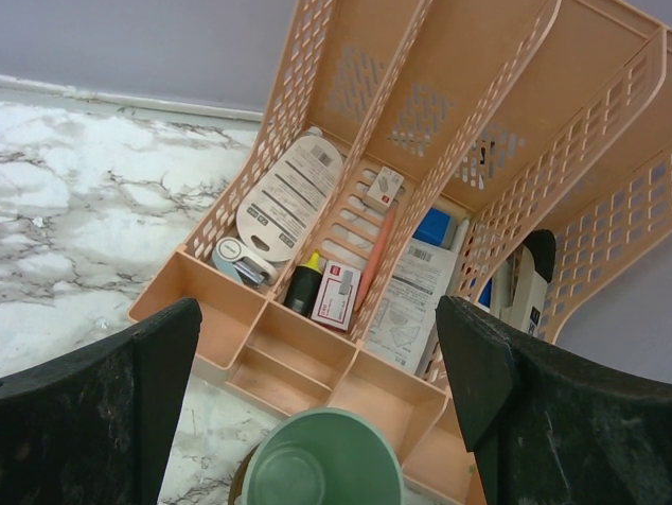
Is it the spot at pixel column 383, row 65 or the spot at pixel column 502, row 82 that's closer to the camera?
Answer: spot at pixel column 502, row 82
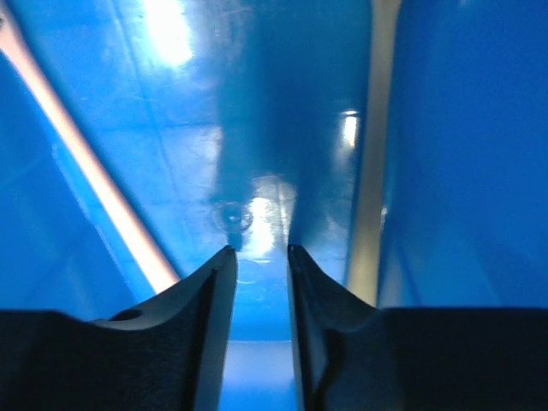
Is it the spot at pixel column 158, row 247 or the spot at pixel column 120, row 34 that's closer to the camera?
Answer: spot at pixel column 120, row 34
